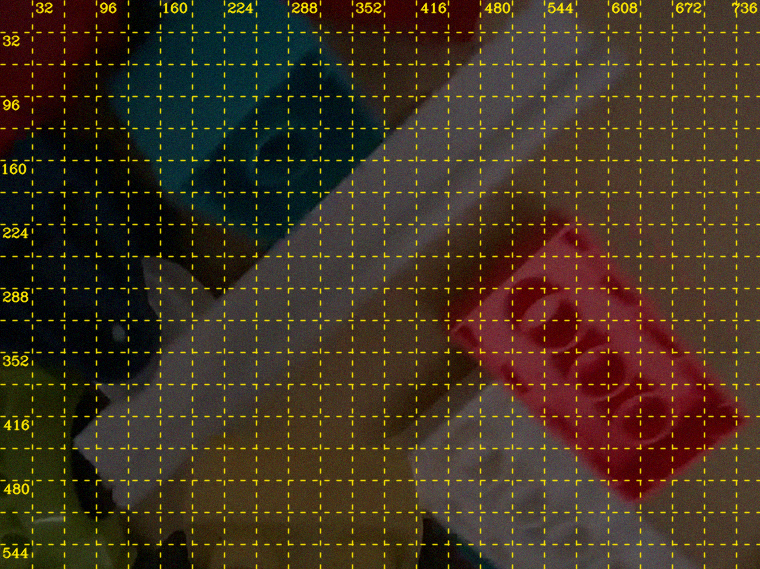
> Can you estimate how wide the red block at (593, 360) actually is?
0.031 metres.
